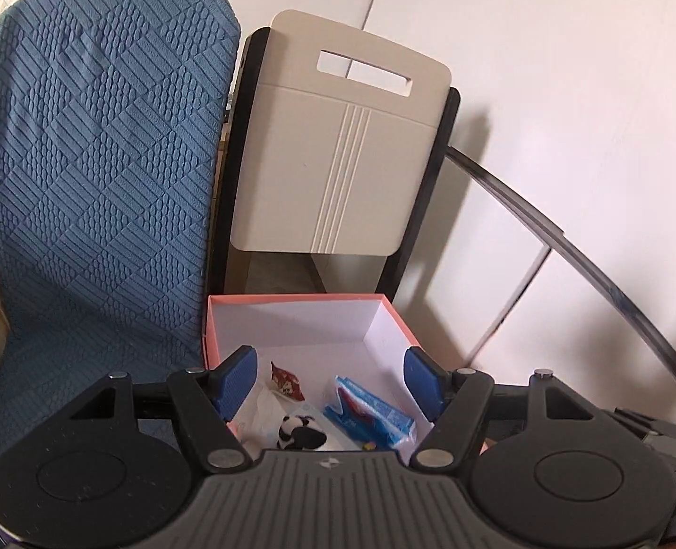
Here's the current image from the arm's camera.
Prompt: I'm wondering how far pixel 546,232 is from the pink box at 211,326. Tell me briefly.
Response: Best guess: 0.52 m.

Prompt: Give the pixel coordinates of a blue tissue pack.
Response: 370,411

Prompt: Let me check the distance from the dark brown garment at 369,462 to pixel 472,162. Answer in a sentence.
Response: I can't find the dark brown garment in this picture.

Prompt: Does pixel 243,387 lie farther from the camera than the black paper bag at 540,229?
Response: I don't see a black paper bag.

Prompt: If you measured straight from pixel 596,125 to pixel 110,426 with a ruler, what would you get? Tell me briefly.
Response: About 0.60 m apart.

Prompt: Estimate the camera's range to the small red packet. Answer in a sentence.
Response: I'd say 0.51 m.

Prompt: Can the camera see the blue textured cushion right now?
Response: Yep

